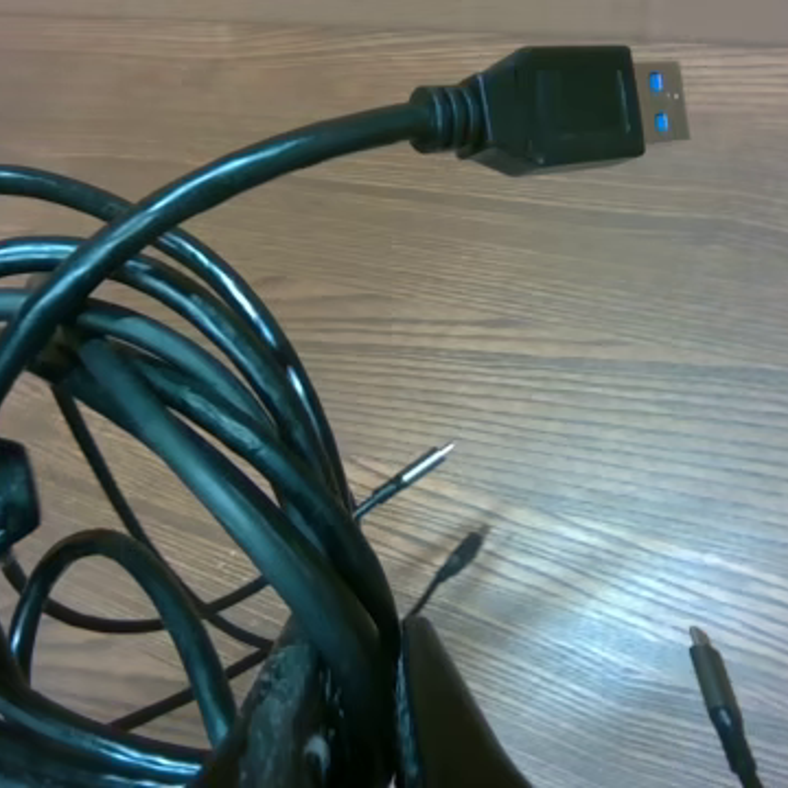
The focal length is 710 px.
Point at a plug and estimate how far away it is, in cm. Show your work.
Location: (539, 101)
Endpoints: (540, 48), (555, 169)
Size in pixels = √((555 - 540)² + (169 - 48)²) = 122 px
Physical size ≈ 1.6 cm
Distance = focal length · physical size / size in pixels = 710 · 1.6 / 122 = 9.3 cm
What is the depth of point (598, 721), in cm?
37.9
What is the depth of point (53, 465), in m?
0.53
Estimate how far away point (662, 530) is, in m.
0.41
